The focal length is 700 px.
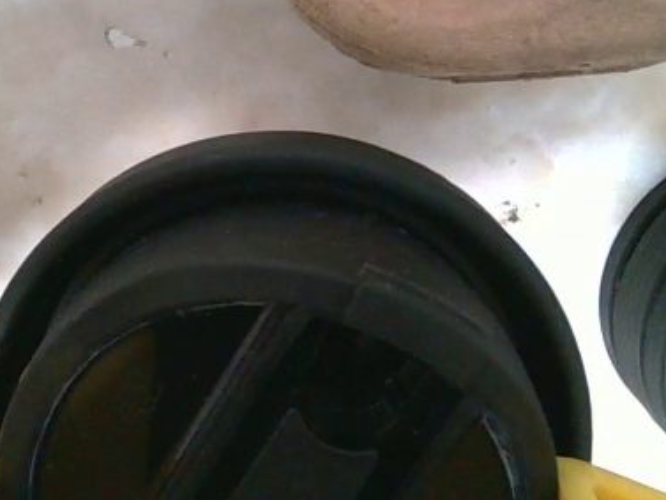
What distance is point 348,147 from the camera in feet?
0.29

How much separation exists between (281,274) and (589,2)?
62 millimetres

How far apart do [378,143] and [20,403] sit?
0.14 m

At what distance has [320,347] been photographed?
8.1 cm

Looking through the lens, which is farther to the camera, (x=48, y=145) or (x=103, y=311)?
(x=48, y=145)

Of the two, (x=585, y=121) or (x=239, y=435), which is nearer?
(x=239, y=435)

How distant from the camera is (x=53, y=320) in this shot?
0.09 m

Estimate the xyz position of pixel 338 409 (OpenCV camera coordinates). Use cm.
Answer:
(0.0, 1.9, 8.4)

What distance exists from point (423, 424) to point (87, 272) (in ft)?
0.15

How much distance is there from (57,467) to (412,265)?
0.162 ft

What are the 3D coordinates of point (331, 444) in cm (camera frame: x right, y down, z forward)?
(0.0, 2.3, 8.5)

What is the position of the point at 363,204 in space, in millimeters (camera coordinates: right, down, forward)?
(4, -6, 91)

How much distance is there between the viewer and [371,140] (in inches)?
7.77

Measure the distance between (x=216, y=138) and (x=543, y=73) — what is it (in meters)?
0.05

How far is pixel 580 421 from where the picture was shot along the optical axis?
0.335ft

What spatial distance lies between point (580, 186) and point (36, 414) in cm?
16.2

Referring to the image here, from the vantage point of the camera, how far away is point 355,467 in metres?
0.09

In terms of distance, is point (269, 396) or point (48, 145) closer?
point (269, 396)

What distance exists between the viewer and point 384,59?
0.12 metres

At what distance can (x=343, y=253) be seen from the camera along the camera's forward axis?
0.261 ft

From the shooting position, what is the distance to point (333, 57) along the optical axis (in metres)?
0.19
